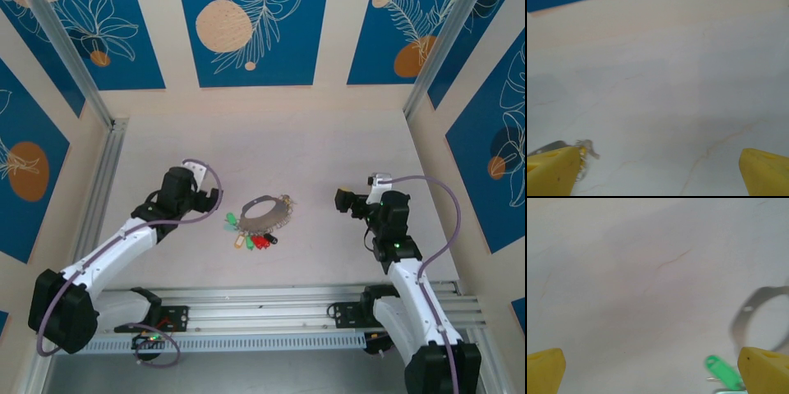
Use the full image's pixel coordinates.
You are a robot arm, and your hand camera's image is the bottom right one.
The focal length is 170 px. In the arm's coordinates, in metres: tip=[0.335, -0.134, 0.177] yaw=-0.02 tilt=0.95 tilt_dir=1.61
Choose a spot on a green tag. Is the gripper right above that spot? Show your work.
Green tag: at (722, 371)
Going straight down, the gripper lands at: (662, 374)
Offset right in the image ≈ 0.079 m
Offset up in the image ≈ 0.001 m
Image right, in the arm's axes = (cos(yaw), sin(yaw)) = (cos(-0.02), sin(-0.02)) = (1.000, -0.020)
Image up, in the arm's axes = (-sin(yaw), cos(yaw)) = (0.020, 1.000)
Move = offset right · image right + offset up · image up = 0.079 · (1.000, -0.020) + 0.001 · (0.020, 1.000) = (0.079, -0.001) m
New position = tip + move = (0.335, -0.134) + (0.079, -0.001) = (0.414, -0.135) m
Distance to move = √(0.079² + (-0.001)²) = 0.079 m
Lined up (within 0.02 m)? 0.079 ≥ 0.02, so no
